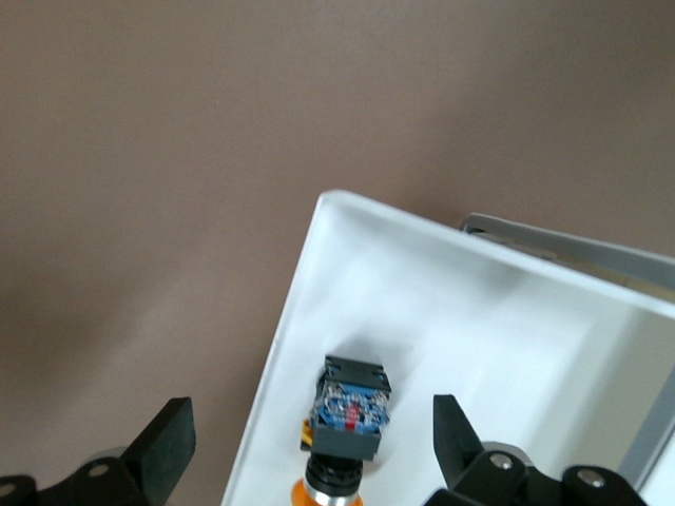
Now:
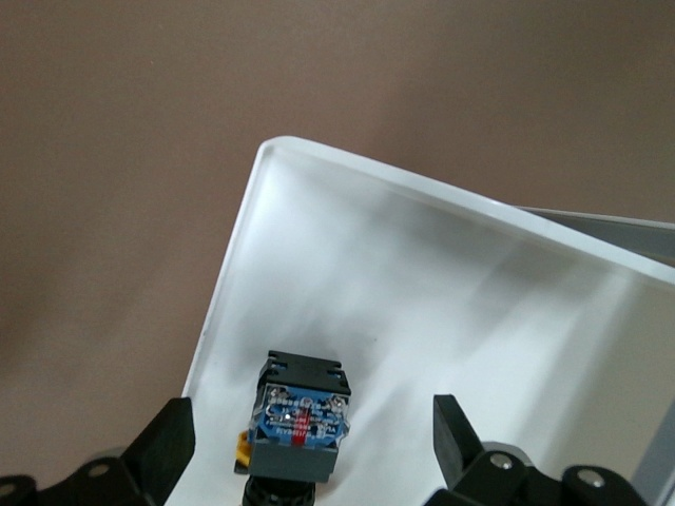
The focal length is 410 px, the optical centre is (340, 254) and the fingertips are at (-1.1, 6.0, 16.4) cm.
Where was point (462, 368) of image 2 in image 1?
[485, 372]
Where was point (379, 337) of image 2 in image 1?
[415, 346]
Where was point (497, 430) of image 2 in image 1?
[516, 426]
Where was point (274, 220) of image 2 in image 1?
[331, 254]
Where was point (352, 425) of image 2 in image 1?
[393, 416]
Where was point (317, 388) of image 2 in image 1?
[364, 386]
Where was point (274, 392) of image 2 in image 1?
[331, 388]
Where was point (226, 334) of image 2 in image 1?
[292, 342]
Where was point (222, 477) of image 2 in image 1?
[289, 453]
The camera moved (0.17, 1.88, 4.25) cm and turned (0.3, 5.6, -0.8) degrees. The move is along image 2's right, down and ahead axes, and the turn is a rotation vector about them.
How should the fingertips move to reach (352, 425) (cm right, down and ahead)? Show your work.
In image 1: (393, 416)
Lens distortion: small
Without the rotation = (393, 416) rotated by (-0.3, -5.6, 0.8) degrees = (350, 418)
Shift in y = 418 - 425 = -7 px, too small to triangulate
Depth by eye ~ 19.0 cm
Right of the camera = (x - centre x) * depth / focal length = (352 - 340) * 19.0 / 410 = 0.6 cm
Down from the camera = (y - centre y) * depth / focal length = (425 - 254) * 19.0 / 410 = 7.9 cm
Offset = (right, down, depth) - fingertips = (0.6, 7.9, 19.0) - (-1.1, 6.0, 16.4) = (1.7, 1.9, 2.6) cm
Between the fingers? no
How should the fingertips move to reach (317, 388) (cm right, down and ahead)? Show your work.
In image 1: (364, 386)
Lens distortion: small
Without the rotation = (364, 386) rotated by (-0.3, -5.6, 0.8) degrees = (322, 388)
Shift in x = 322 - 317 = 5 px, too small to triangulate
Depth by eye ~ 15.2 cm
Right of the camera = (x - centre x) * depth / focal length = (317 - 340) * 15.2 / 410 = -0.9 cm
Down from the camera = (y - centre y) * depth / focal length = (388 - 254) * 15.2 / 410 = 5.0 cm
Offset = (right, down, depth) - fingertips = (-0.9, 5.0, 15.2) - (-1.1, 6.0, 16.4) = (0.2, -1.0, -1.2) cm
Between the fingers? maybe
